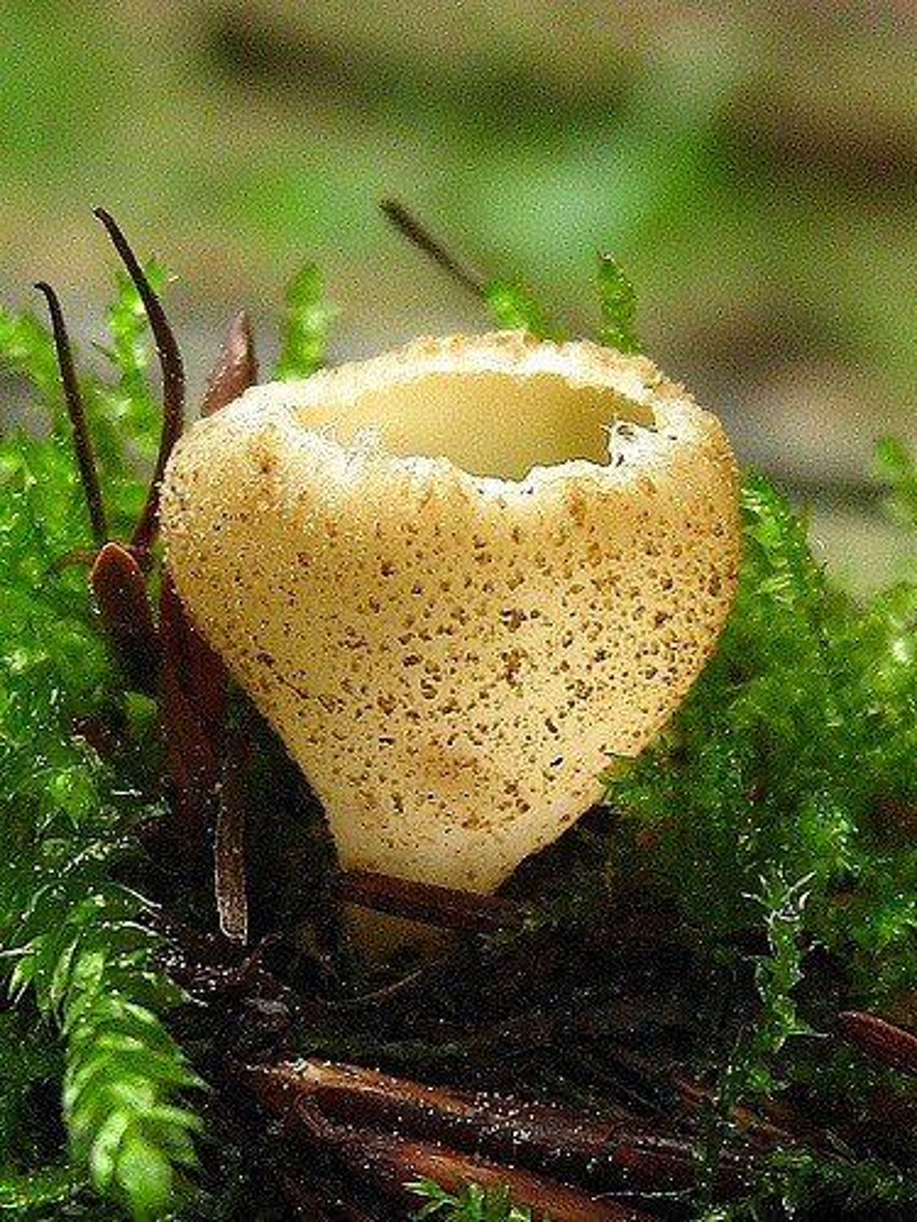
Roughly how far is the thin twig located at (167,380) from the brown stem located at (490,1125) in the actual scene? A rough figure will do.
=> 2 centimetres
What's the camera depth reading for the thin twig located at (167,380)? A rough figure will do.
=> 6 centimetres
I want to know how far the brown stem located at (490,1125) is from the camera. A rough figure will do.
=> 5 centimetres
